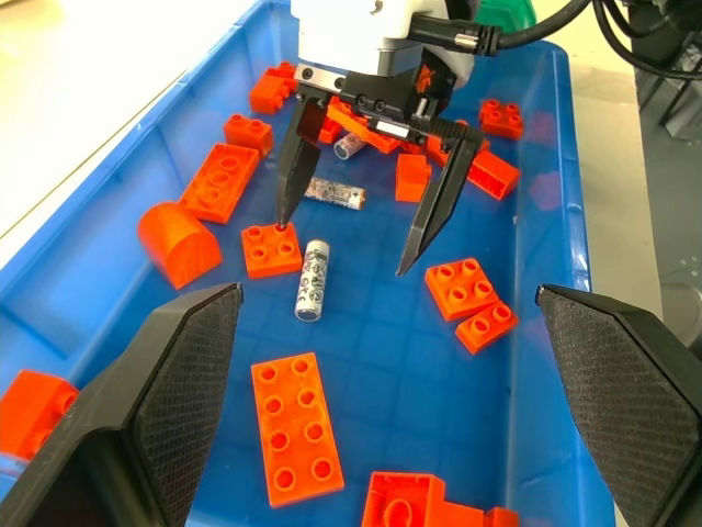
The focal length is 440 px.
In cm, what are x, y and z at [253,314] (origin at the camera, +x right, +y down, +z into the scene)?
(-5.0, 2.6, 22.6)

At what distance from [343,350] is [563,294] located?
138mm

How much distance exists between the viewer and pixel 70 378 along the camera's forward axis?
0.20 meters

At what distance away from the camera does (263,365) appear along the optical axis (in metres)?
0.20

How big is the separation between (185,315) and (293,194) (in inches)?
6.96

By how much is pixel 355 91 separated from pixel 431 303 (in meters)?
0.12

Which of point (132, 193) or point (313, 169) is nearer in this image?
point (132, 193)

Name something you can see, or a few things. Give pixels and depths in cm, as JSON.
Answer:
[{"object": "small orange brick", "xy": [270, 248], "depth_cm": 24.5}]

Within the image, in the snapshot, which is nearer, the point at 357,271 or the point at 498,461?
the point at 498,461

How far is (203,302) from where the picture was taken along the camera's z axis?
81mm

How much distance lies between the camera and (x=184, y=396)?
68 millimetres

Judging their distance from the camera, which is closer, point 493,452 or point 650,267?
point 493,452

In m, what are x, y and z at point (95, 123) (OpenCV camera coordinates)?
(-0.197, -0.110, 0.332)

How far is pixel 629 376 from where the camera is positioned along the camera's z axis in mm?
68

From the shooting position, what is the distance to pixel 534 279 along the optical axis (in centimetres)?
21.8

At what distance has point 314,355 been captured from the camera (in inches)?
8.10

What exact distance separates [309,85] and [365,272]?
103 millimetres

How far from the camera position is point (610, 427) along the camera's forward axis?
2.90 inches
